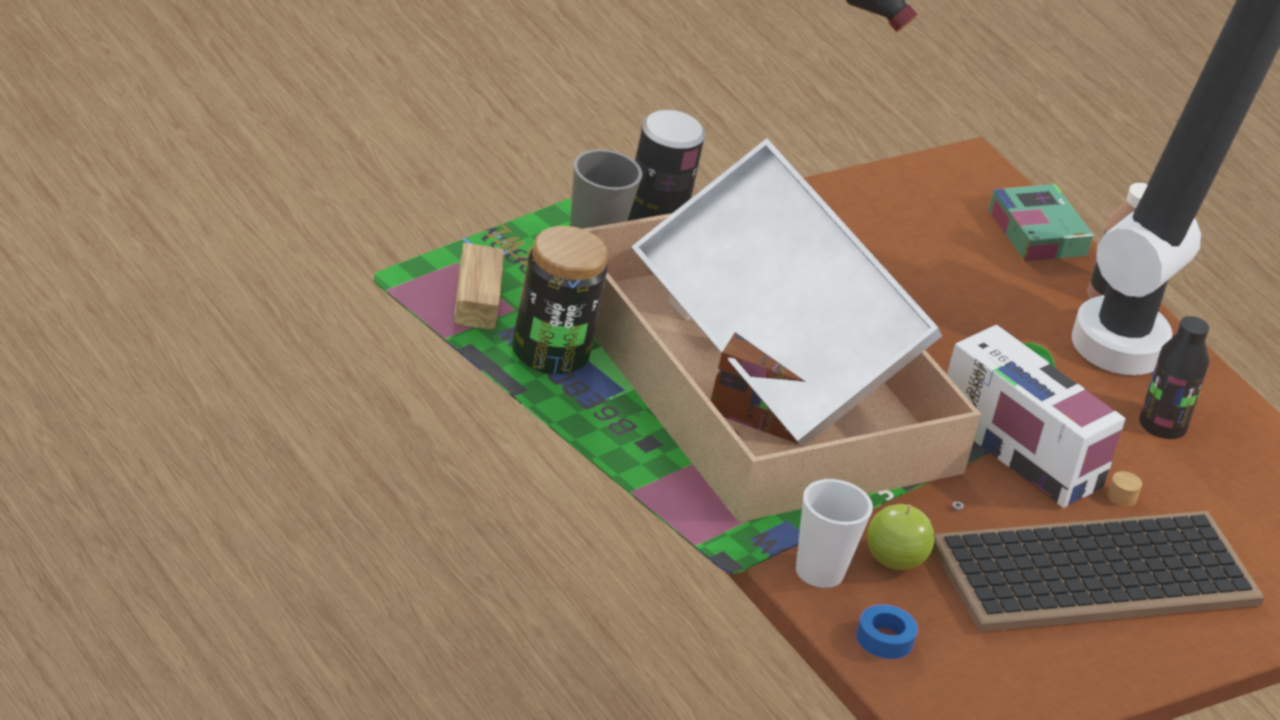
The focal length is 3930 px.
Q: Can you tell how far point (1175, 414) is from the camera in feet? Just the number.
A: 13.0
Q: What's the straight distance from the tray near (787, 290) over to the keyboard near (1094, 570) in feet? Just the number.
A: 1.3
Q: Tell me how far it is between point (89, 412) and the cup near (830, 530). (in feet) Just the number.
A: 4.9
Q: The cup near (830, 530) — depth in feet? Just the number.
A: 12.0
